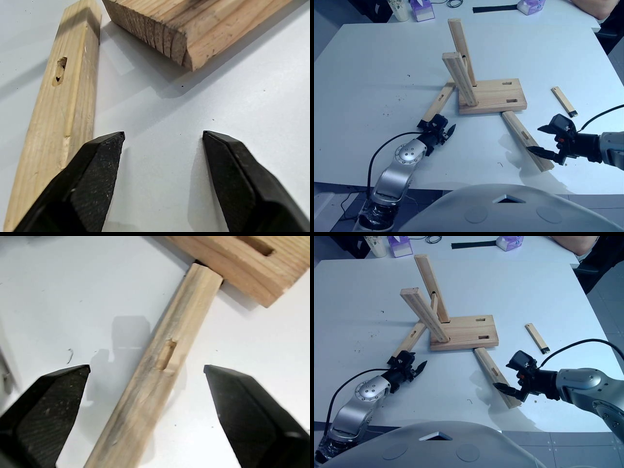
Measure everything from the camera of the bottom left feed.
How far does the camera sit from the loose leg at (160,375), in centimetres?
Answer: 12.8 cm
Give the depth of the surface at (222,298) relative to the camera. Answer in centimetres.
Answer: 15.9 cm
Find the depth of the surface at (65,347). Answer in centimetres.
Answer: 17.7 cm
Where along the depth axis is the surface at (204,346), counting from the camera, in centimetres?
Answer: 15.3 cm
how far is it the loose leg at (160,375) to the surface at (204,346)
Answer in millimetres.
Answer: 61 mm
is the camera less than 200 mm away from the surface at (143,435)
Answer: Yes
